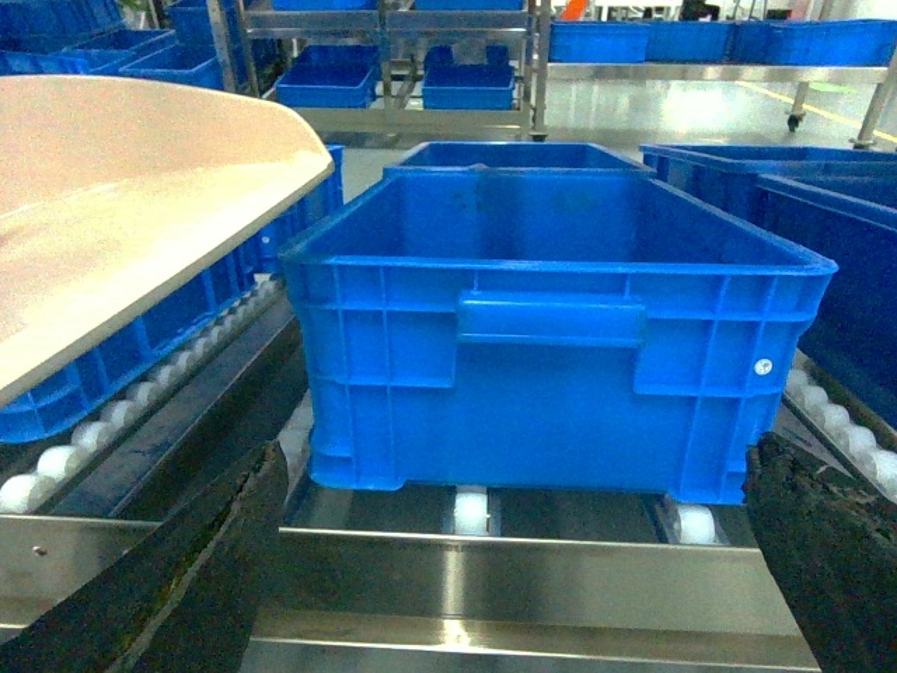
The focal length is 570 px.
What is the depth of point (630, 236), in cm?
70.0
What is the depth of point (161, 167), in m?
0.30
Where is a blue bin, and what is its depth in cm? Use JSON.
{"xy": [718, 174], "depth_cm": 76.6}
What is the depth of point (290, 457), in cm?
43.5
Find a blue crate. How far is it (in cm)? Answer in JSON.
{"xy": [499, 340], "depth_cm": 31.3}
